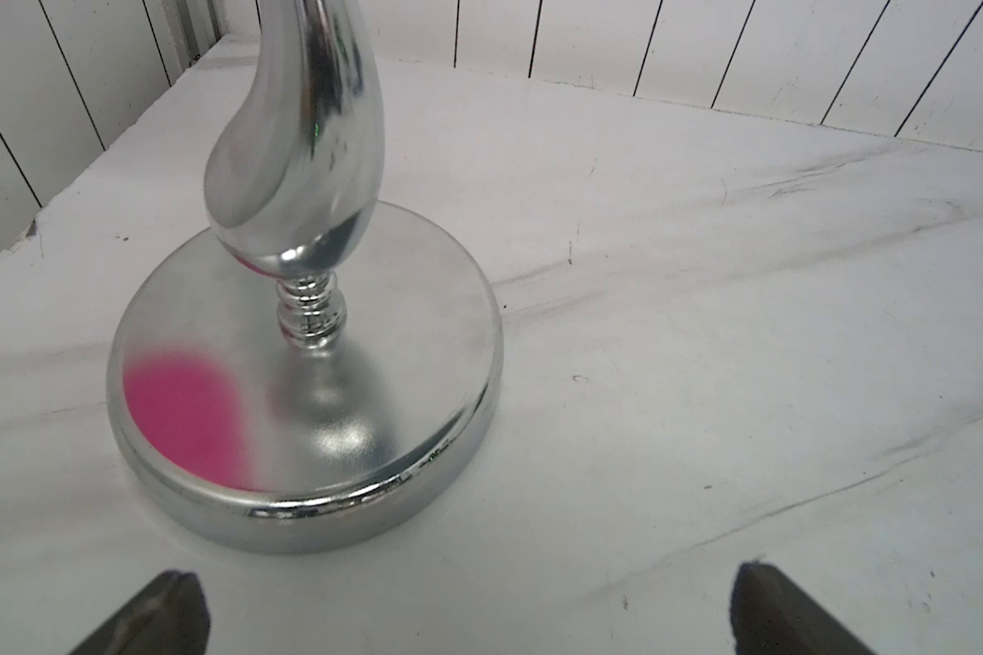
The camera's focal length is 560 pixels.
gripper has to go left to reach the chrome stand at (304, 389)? Yes.
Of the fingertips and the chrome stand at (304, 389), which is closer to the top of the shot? The chrome stand at (304, 389).
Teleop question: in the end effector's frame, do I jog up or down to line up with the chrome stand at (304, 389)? Down.
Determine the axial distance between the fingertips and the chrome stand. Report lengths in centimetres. 9.2 centimeters.
